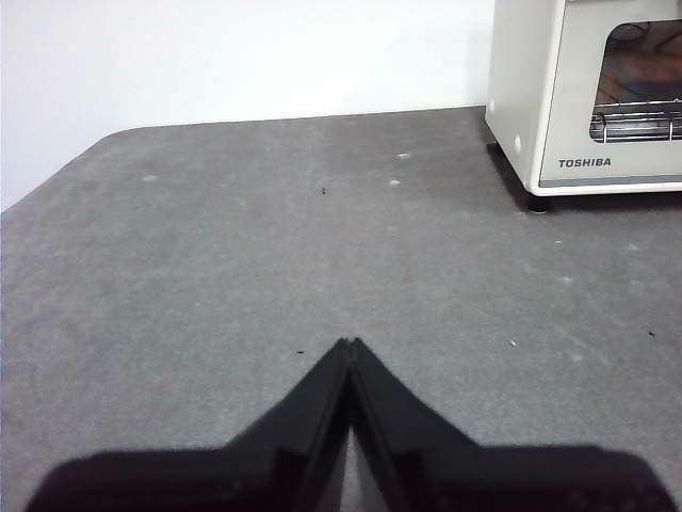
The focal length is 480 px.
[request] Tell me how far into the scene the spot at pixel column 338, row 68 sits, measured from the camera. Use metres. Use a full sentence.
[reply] The camera sees the spot at pixel column 338, row 68 at a depth of 0.712 m.
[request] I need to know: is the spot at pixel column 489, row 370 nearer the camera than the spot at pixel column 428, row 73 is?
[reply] yes
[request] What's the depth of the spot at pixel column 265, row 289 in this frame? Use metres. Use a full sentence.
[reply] In this image, the depth of the spot at pixel column 265, row 289 is roughly 0.366 m.
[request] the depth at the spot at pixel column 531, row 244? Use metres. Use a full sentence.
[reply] As far as I can tell, the spot at pixel column 531, row 244 is 0.393 m from the camera.
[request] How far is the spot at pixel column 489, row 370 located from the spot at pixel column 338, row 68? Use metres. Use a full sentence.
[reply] The distance separating the spot at pixel column 489, row 370 and the spot at pixel column 338, row 68 is roughly 0.557 m.
